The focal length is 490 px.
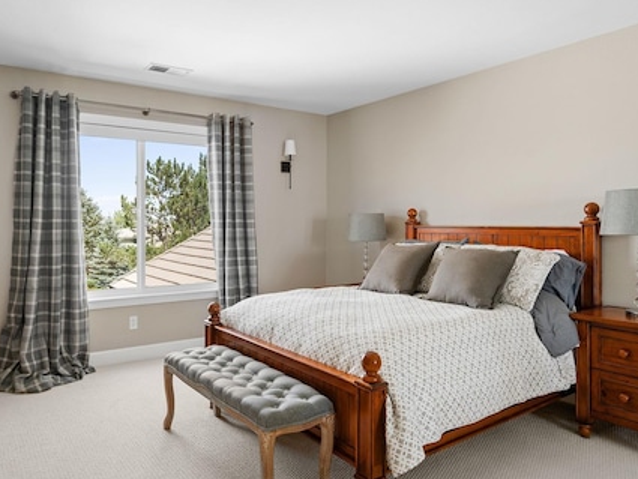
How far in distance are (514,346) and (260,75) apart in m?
2.75

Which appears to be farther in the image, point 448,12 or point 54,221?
point 54,221

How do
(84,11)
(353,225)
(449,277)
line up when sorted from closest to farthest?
(84,11) < (449,277) < (353,225)

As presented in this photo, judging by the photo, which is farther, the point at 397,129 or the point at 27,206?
the point at 397,129

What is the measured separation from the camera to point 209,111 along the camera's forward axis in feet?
15.2

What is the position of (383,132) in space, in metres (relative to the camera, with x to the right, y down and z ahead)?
(0.63, -1.07, 4.93)

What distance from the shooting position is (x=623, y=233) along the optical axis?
115 inches

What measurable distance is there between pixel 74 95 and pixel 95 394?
2.36 m

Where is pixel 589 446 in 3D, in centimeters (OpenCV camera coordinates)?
(151, 116, 302)

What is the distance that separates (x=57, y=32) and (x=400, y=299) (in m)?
2.86

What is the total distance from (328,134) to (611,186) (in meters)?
2.95

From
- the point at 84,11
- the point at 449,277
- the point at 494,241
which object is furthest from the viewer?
the point at 494,241

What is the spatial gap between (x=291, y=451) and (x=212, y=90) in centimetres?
319

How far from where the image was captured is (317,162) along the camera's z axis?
554 cm

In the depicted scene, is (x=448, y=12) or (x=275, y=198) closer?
(x=448, y=12)

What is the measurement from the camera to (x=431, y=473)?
103 inches

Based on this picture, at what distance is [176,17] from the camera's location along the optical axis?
2.80 m

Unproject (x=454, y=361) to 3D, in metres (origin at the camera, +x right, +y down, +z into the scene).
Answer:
(0.65, 0.59, 2.52)

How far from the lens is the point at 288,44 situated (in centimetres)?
333

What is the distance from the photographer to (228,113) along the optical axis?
478 centimetres

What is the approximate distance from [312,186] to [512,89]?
7.56 ft

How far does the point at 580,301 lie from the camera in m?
3.53

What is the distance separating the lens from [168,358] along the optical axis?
2.86 metres
